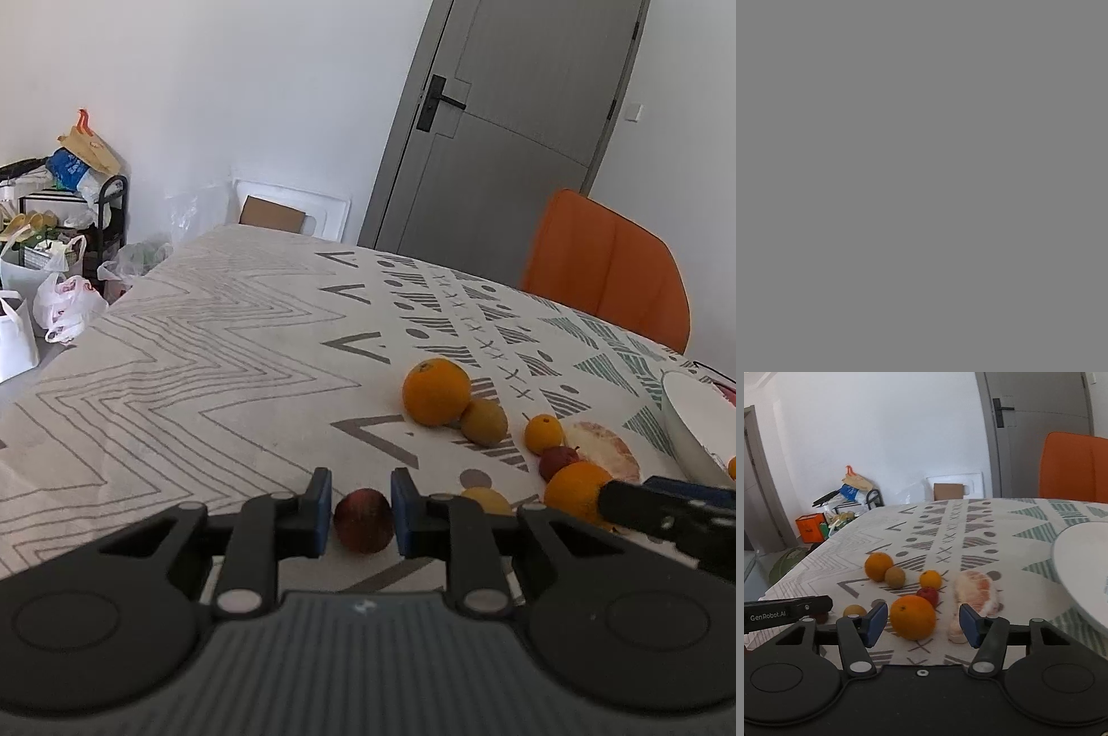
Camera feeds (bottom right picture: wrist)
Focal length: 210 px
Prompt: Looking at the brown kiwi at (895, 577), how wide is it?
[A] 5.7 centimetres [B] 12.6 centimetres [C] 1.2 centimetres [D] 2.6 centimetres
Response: [D]

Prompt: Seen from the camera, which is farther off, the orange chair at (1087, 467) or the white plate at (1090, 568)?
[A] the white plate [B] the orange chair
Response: [B]

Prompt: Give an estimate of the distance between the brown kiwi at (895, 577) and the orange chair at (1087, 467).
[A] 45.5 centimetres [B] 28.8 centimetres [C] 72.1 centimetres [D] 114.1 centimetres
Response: [C]

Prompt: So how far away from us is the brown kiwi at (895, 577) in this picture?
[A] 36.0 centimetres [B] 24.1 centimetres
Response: [B]

